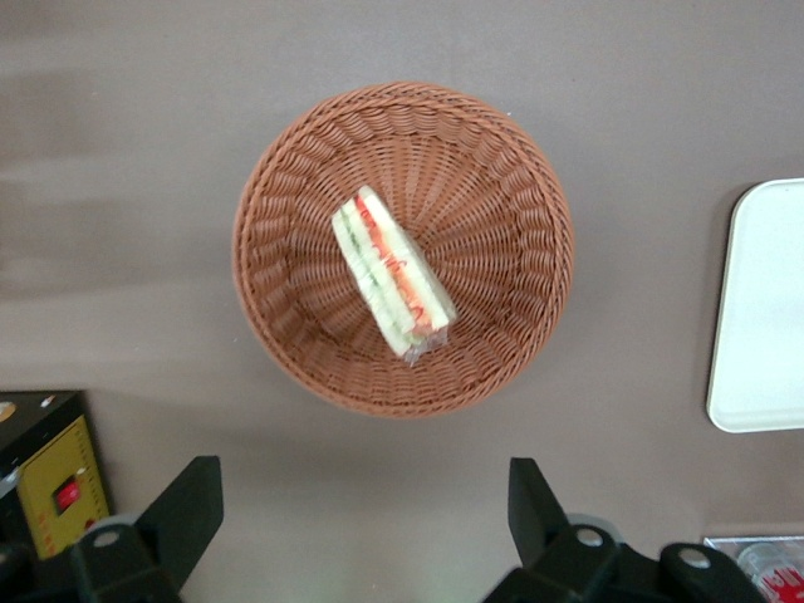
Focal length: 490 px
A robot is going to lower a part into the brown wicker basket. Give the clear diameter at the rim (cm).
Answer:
27.2
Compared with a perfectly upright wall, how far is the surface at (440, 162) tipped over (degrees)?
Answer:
76
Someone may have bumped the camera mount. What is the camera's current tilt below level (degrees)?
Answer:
73
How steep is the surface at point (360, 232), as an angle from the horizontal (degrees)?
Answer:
49
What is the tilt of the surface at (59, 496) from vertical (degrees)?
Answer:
2
